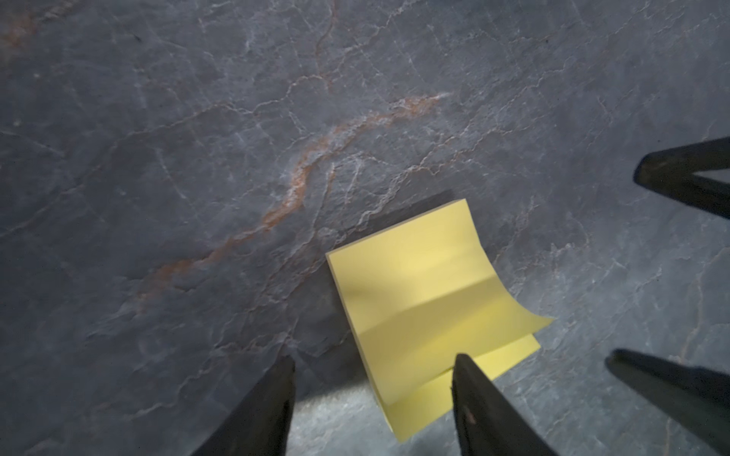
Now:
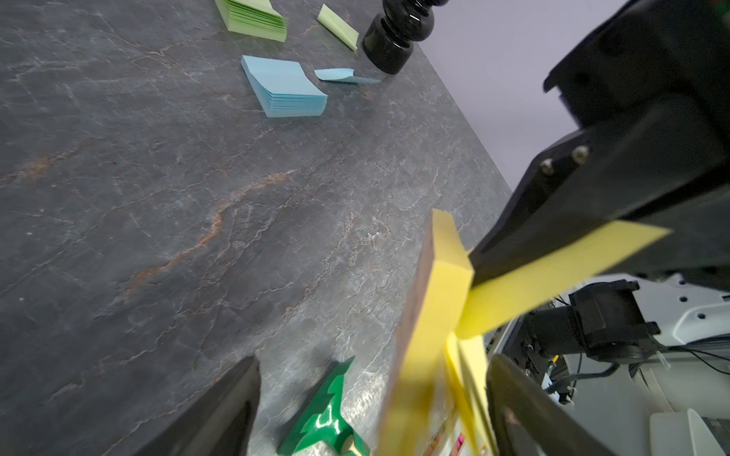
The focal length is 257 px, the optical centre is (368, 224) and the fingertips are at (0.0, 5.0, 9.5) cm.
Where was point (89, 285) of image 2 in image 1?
[83, 277]
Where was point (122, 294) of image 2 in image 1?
[133, 300]
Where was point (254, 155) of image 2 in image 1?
[383, 51]
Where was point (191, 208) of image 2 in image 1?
[258, 150]
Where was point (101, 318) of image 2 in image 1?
[98, 339]
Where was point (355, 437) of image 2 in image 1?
out of view
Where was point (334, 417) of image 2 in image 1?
out of view
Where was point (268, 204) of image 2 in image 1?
[390, 160]
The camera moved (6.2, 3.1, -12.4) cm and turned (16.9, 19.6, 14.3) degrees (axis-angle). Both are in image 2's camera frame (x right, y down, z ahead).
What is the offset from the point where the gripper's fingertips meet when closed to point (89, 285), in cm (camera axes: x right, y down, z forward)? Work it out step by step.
In image 1: (83, 277)
Lens distortion: small
Corrected for the turn = (83, 277) rotated by (-16.9, -19.6, -14.3) degrees = (-345, 640)
Shift in x = -345 - 89 = -434 px
Pixels from centre = -345 - 368 = -713 px
Depth = (focal length * move right - pixels from centre * move ahead) / shift = (257 * 6.2 - (-713) * (-12.4)) / (-434) = (1593.4 - 8841.2) / (-434) = -7247.8 / (-434) = 16.7 cm
Right of the camera: about -18.2 cm
Down from the camera: about 3.7 cm
Offset = (right, down, depth) - fingertips = (-18.2, 3.7, 16.7) - (0.0, 5.0, 9.5) = (-18.2, -1.3, 7.2) cm
Would the fingertips close on that exact spot? no
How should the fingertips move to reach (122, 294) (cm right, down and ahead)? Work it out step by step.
In image 1: (133, 300)
Lens distortion: small
Corrected for the turn = (133, 300) rotated by (-16.9, -19.6, -14.3) degrees = (-170, 623)
Shift in y = 623 - 294 = 329 px
Pixels from centre = 623 - 224 = 399 px
Depth = (focal length * move down - pixels from centre * move ahead) / shift = (257 * 3.1 - 399 * (-12.4)) / 329 = (796.7 - (-4947.6)) / 329 = 5744.3 / 329 = 17.5 cm
Right of the camera: about -16.8 cm
Down from the camera: about 4.4 cm
Offset = (right, down, depth) - fingertips = (-16.8, 4.4, 17.5) - (0.0, 5.0, 9.5) = (-16.8, -0.6, 8.0) cm
Would the fingertips close on that exact spot? no
